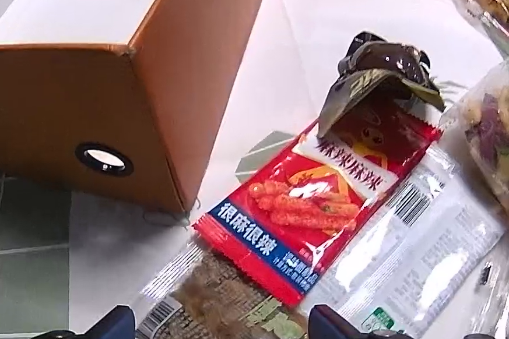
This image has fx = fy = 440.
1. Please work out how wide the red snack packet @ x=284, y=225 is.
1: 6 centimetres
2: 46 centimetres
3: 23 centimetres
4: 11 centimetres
1
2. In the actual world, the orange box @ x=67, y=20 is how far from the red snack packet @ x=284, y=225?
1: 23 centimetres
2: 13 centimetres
1
